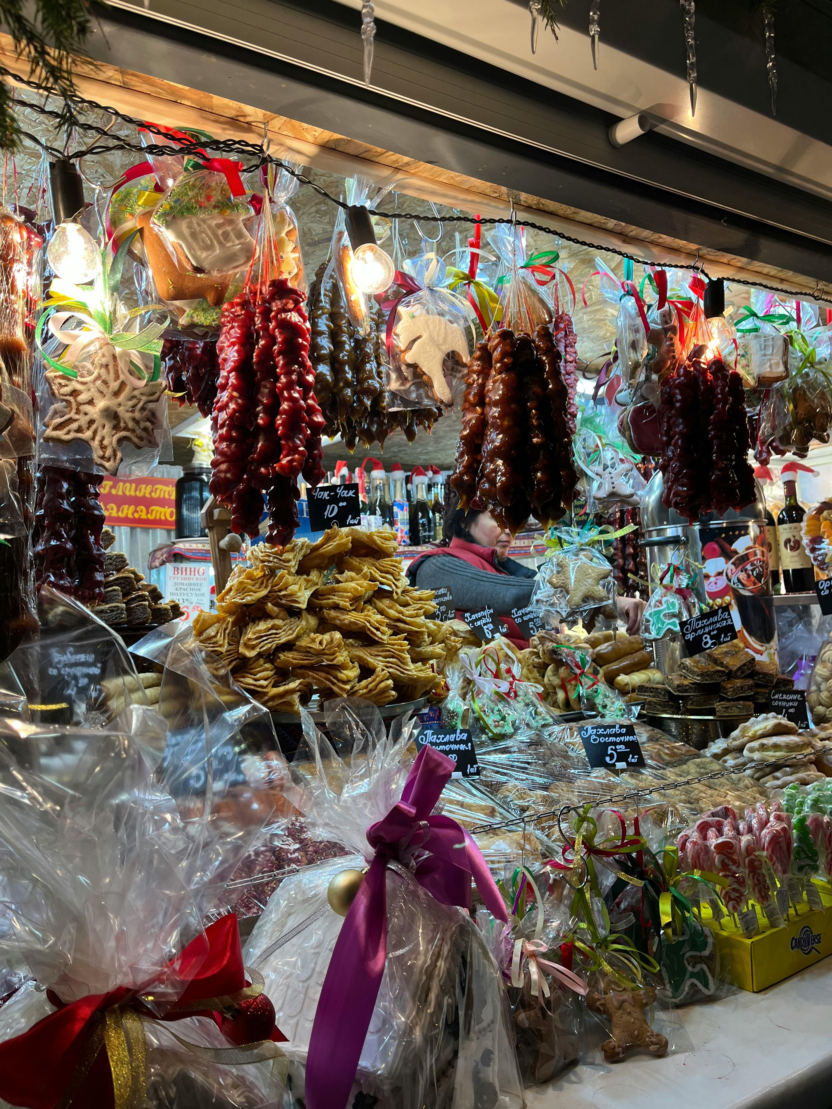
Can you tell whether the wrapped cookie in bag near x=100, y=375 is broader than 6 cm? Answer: yes
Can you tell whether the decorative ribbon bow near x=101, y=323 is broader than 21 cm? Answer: no
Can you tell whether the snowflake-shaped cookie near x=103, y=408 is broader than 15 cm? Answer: no
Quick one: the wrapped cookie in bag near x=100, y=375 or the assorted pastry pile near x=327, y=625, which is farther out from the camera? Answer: The assorted pastry pile, it's more distant.
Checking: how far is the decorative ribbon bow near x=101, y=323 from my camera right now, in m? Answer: The depth is 1.174 m.
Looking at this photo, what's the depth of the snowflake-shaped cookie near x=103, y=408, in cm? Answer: That's 116.4 cm.
